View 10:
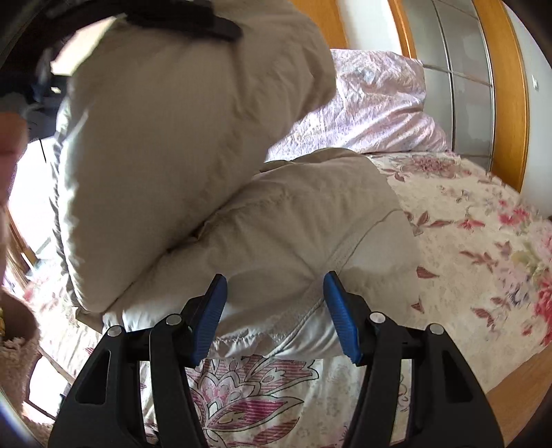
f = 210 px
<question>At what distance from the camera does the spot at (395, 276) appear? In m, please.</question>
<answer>0.101 metres</answer>
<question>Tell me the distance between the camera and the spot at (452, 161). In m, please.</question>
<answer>0.361 metres</answer>
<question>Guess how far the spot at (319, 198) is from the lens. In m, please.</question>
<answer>0.116 metres</answer>
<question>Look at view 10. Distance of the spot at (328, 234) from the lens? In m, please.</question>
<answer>0.110 metres</answer>
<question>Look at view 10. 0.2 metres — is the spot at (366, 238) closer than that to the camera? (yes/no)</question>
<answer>Yes</answer>
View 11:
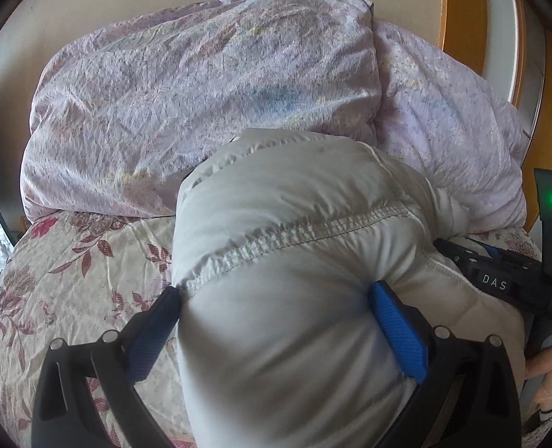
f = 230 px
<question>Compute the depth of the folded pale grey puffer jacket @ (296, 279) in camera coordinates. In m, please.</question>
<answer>0.093 metres</answer>
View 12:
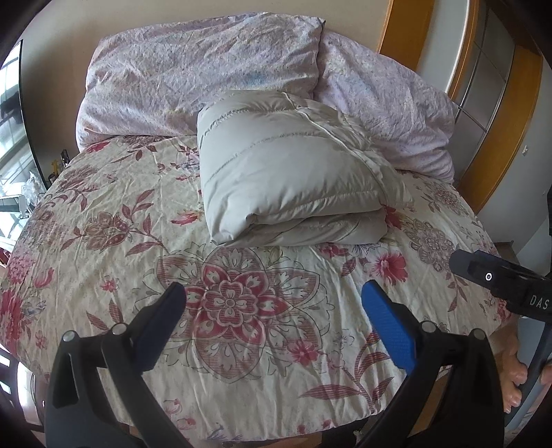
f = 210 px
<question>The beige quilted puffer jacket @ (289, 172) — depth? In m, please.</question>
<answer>0.216 metres</answer>
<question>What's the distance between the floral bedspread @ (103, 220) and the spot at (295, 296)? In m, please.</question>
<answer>0.281 metres</answer>
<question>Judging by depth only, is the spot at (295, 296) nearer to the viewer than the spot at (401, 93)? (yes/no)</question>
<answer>Yes</answer>
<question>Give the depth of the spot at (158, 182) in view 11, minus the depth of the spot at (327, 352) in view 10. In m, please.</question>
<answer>0.131 metres</answer>
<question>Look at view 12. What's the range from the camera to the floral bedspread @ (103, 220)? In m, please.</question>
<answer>0.230 metres</answer>
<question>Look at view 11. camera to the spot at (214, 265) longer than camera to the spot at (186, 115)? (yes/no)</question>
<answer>No</answer>
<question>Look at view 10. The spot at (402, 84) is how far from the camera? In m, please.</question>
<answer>0.405 metres</answer>
